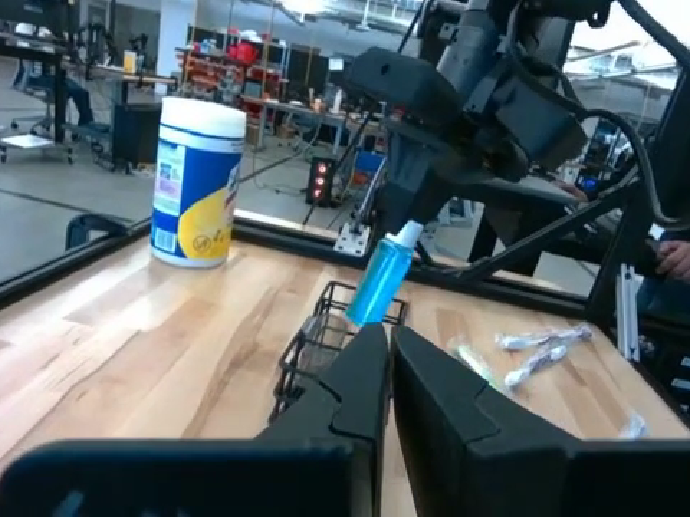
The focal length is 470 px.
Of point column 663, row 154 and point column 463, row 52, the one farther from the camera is point column 663, row 154.
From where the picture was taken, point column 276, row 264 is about seventy-six centimetres away.
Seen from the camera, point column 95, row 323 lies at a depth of forty-nine centimetres.
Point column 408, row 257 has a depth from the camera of thirty-five centimetres.
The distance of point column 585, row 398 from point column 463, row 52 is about forty-seven centimetres.
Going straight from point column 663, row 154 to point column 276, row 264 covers sixty-four centimetres.
